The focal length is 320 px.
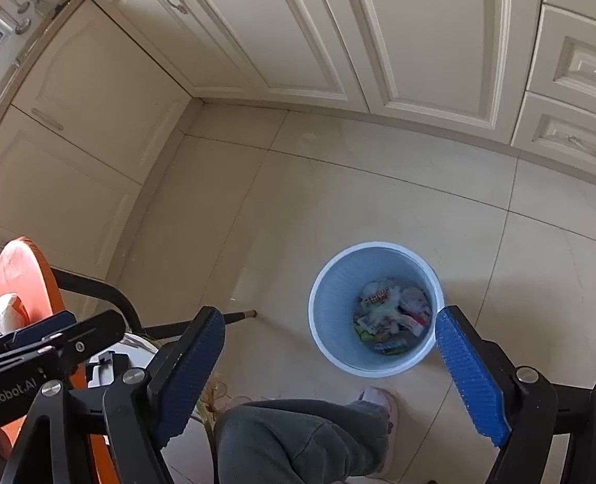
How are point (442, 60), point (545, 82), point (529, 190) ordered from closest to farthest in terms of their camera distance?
1. point (545, 82)
2. point (442, 60)
3. point (529, 190)

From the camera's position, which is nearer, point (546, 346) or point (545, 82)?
point (545, 82)

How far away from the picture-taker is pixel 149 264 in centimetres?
116.7

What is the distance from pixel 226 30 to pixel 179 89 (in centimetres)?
54.9

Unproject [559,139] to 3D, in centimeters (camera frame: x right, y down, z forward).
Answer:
(60.4, -23.2, 53.0)

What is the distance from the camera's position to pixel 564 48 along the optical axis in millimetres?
319

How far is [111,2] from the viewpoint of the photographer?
684mm

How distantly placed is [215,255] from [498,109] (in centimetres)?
93.3

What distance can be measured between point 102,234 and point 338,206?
0.917 m

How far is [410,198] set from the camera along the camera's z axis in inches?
32.66

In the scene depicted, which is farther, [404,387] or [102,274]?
[102,274]

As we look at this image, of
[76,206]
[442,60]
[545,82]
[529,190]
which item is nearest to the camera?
[545,82]

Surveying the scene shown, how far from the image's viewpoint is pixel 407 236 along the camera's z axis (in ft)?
2.656

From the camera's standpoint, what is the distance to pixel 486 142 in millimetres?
743

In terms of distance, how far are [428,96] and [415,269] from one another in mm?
422

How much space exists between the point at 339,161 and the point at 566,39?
0.720 meters

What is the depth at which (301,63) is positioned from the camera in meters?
0.758

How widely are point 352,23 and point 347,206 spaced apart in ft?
1.649

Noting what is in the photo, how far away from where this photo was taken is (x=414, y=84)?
2.139 feet

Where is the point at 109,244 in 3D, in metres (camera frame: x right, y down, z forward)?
(-0.771, 0.021, 1.144)

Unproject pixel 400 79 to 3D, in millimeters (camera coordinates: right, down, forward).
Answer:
(237, -383, 657)

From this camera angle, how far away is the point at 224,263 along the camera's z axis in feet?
3.361

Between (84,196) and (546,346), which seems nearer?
(546,346)
